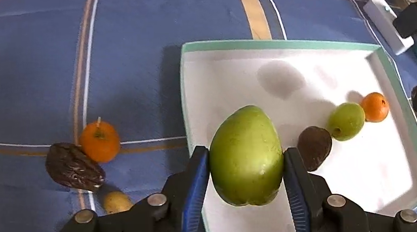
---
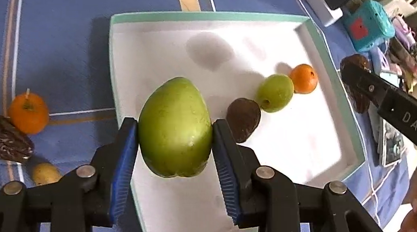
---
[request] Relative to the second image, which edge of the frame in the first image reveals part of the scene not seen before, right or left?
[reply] left
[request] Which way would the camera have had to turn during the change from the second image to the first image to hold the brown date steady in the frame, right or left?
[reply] right
